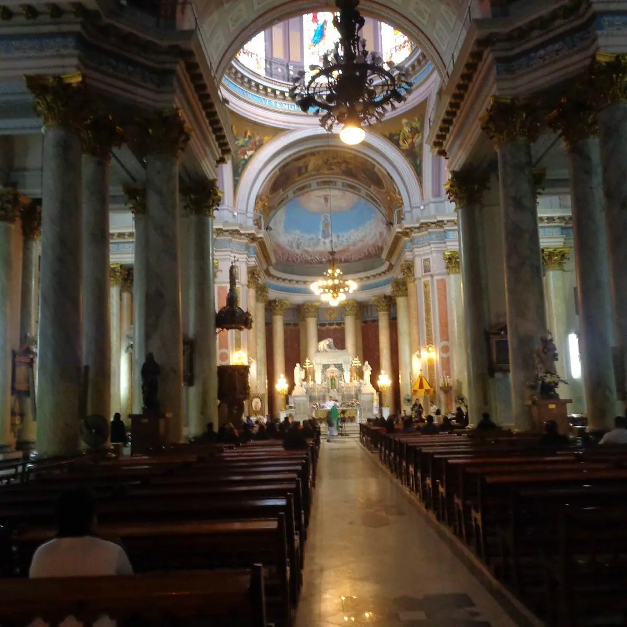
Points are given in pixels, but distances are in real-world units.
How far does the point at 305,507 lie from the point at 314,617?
11.1 ft

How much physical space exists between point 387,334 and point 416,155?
11.1m

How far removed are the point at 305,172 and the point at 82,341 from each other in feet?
73.8

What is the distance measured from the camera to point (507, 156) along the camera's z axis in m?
12.9

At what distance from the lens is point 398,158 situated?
93.7ft

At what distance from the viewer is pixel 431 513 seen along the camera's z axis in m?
8.01

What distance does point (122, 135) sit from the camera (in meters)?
12.4

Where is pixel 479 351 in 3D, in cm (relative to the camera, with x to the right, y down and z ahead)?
(402, 93, 1539)

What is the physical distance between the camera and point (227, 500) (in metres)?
4.38

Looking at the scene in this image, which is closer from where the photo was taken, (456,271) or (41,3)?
(41,3)

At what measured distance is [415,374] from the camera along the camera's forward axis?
28.0m

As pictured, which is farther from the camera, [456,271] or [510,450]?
[456,271]

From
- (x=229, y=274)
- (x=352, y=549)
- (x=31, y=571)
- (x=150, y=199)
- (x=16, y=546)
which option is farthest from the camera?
(x=229, y=274)

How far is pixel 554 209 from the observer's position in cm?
2431

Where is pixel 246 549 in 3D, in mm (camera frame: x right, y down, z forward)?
(-345, 1223, 3293)

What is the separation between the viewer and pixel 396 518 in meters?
7.96

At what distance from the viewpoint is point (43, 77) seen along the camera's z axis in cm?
1085

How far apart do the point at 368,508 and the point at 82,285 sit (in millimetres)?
6550

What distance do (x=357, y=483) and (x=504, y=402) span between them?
17.0ft

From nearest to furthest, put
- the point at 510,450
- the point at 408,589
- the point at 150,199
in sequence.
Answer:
the point at 408,589 < the point at 510,450 < the point at 150,199

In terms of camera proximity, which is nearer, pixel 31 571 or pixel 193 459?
pixel 31 571

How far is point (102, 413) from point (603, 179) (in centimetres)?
989

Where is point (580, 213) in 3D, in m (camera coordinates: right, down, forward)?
(5.17, -1.93, 12.31)
